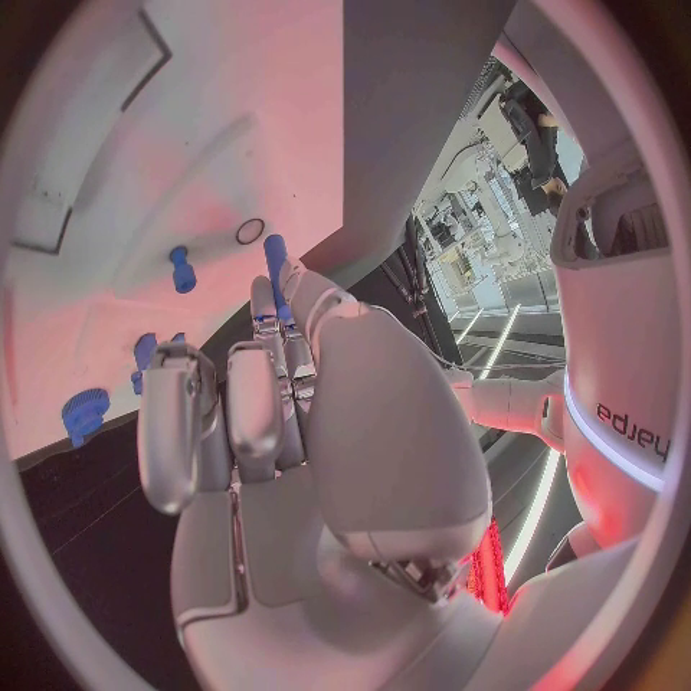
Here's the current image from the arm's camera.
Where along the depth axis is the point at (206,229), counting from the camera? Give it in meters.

0.093m

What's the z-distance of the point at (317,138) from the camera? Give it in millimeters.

93mm

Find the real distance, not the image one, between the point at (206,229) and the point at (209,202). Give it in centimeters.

1.7cm

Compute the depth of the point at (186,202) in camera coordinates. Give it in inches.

2.7in

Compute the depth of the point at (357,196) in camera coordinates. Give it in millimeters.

183mm

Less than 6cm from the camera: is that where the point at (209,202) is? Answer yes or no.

no

